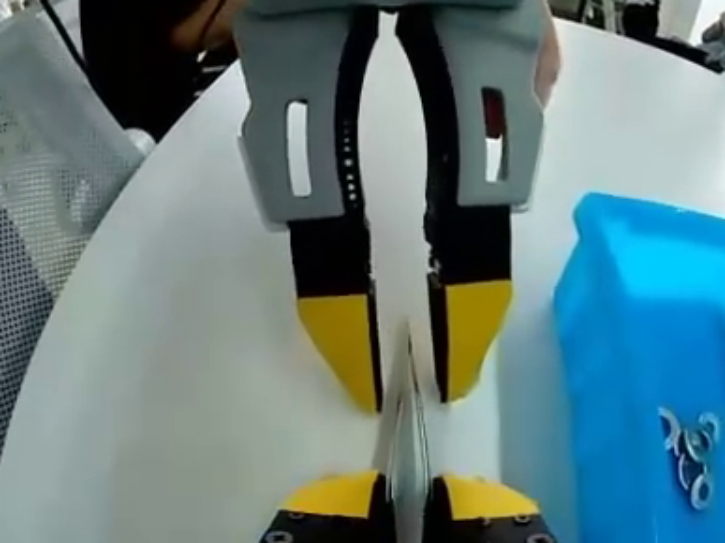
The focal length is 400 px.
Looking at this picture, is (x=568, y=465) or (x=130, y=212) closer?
(x=568, y=465)

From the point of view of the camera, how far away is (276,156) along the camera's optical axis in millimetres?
101

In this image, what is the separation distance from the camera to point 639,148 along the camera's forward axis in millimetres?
242

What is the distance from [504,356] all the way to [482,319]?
1.58 inches

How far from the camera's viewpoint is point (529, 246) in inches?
7.04

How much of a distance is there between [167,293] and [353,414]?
10.5 cm

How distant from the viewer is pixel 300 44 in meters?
0.09

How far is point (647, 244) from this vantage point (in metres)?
0.13

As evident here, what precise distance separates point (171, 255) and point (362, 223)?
127 millimetres

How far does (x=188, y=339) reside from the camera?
155 millimetres

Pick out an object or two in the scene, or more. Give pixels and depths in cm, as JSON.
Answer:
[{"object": "tweezers", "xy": [407, 439], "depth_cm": 12.6}]

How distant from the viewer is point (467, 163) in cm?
10.1

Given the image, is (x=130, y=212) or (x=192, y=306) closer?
(x=192, y=306)

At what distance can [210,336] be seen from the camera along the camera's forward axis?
0.16m

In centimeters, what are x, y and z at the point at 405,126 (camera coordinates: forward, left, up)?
(25.1, -2.7, 9.7)

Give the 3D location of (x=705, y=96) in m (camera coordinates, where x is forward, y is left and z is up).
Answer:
(0.355, -0.463, 0.261)

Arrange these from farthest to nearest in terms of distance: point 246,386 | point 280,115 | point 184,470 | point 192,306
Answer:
point 192,306 > point 246,386 > point 184,470 > point 280,115

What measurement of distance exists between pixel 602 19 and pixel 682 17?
2.11 meters
